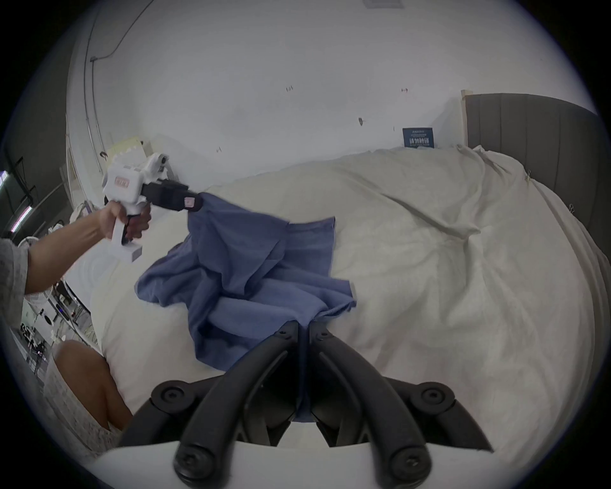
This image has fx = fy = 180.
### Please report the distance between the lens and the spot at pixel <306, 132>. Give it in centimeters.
Maybe 90.4 centimeters.

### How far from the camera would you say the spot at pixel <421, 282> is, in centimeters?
Somewhere near 18.1 centimeters.

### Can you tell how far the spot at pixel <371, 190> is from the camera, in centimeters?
Roughly 38.2 centimeters from the viewpoint.

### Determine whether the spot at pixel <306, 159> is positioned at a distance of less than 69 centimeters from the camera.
no

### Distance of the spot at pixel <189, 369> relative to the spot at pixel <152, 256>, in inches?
Straight line: 20.4 inches.

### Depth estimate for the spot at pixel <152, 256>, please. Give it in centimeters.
The camera is 48.5 centimeters from the spot at pixel <152, 256>.

